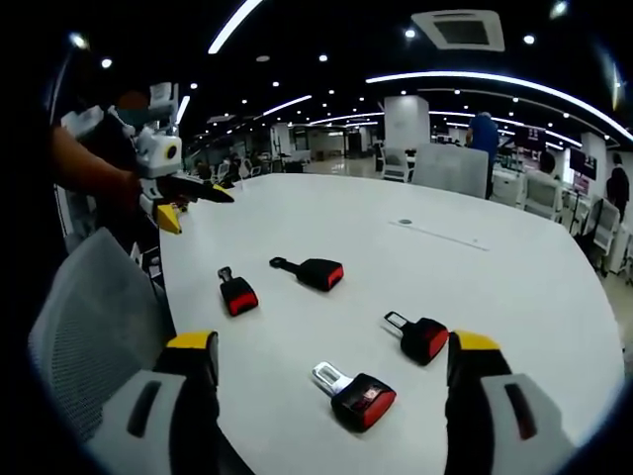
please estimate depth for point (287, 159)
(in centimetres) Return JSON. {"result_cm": 561.4}
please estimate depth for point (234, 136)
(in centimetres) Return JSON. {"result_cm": 550.9}
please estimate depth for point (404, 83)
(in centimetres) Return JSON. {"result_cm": 358.1}
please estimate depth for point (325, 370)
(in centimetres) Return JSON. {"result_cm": 20.1}
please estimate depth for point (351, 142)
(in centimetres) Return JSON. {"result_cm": 557.9}
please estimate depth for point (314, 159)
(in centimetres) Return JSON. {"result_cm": 579.5}
